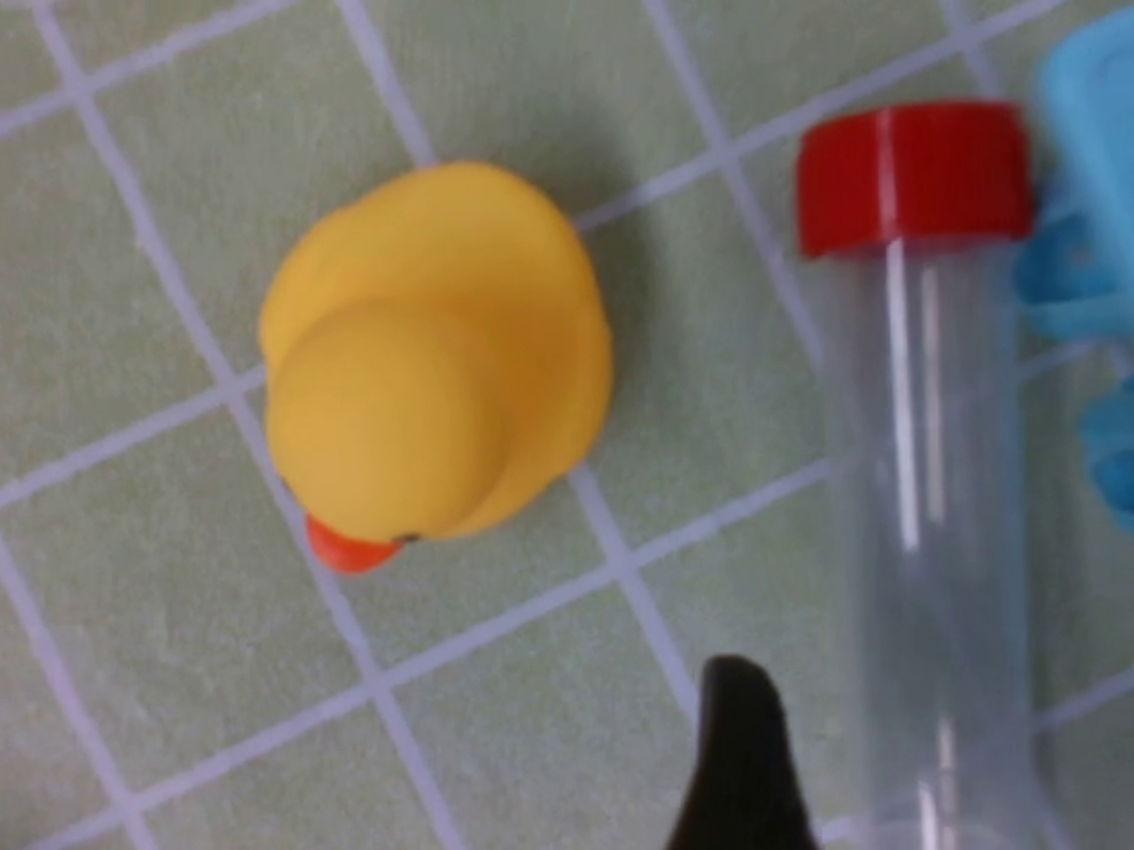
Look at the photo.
Query: To pick up the red cap, how wide is it across (centimeters)? Leave out the unit.
Result: 1.9
